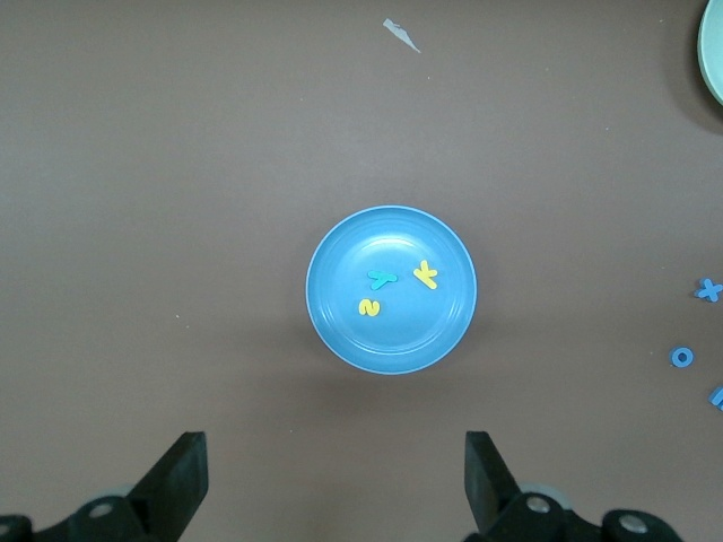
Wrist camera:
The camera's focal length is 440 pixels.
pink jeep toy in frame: 0.
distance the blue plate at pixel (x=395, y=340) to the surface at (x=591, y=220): 0.27m.
